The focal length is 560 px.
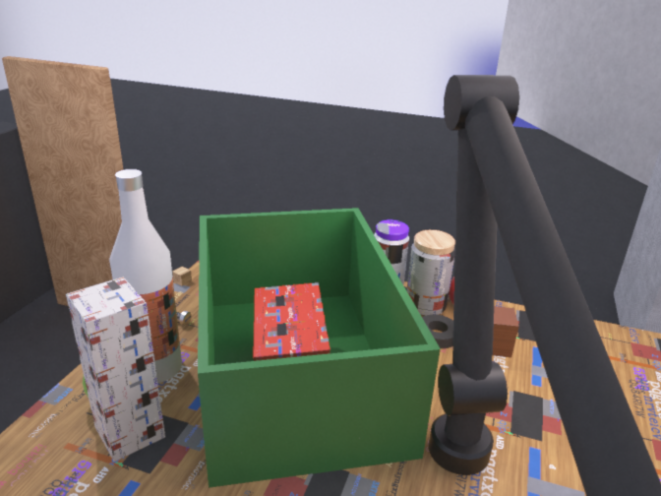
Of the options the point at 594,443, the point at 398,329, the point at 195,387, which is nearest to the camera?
the point at 594,443

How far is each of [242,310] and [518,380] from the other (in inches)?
17.94

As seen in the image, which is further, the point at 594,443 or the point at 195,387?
the point at 195,387

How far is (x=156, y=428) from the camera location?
2.287 ft

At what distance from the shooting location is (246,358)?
848 mm

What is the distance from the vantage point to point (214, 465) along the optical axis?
2.080 feet

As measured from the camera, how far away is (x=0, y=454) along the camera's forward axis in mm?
680

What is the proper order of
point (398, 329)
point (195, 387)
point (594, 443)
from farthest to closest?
point (195, 387) > point (398, 329) > point (594, 443)

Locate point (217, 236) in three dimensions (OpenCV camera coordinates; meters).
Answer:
(-0.182, -0.018, 0.908)

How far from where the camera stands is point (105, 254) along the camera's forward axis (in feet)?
6.978

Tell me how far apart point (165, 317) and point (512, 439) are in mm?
486

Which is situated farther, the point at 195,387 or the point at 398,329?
the point at 195,387

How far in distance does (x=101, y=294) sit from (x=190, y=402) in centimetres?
22.2

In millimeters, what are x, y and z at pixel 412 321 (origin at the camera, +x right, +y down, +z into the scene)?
(98, 88, 671)

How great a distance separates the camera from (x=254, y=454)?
637 mm

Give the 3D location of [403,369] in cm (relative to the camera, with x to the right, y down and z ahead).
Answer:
(8.1, 13.4, 62.1)

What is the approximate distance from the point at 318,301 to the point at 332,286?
0.192 m

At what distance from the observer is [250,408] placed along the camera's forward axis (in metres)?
0.604

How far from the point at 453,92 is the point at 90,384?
53.1 cm

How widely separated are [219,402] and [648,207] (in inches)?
86.52

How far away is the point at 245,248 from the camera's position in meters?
0.927

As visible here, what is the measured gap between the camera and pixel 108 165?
193.5 cm
